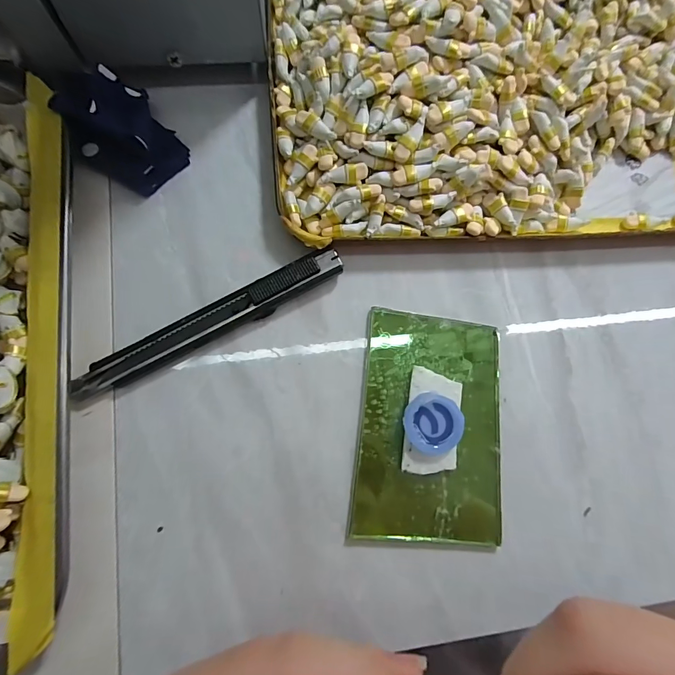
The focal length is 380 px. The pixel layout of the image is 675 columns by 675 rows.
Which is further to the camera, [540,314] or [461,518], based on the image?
[540,314]

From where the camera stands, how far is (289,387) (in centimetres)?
18.1

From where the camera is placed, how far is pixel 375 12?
17.8cm

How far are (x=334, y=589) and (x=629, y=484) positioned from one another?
0.490 ft

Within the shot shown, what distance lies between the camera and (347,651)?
0.373 ft

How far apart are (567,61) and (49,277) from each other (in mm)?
270

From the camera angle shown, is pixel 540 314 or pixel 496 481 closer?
pixel 496 481

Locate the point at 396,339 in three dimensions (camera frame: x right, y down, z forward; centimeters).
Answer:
(2.9, 0.1, 18.5)

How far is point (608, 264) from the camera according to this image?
0.663ft

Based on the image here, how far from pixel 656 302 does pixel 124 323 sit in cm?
27.4

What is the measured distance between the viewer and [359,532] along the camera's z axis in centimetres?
16.7

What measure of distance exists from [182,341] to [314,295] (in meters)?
0.07

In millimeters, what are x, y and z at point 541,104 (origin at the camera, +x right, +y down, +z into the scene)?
(103, -118, 190)

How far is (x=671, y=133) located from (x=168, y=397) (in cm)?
30.0

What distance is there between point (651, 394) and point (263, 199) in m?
0.22

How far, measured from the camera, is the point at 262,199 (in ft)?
0.64

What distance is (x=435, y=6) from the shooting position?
0.574 ft

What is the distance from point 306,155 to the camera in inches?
7.21

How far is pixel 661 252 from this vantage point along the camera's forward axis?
20.3cm

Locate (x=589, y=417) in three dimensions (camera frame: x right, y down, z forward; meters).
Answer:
(0.125, 0.040, 0.187)
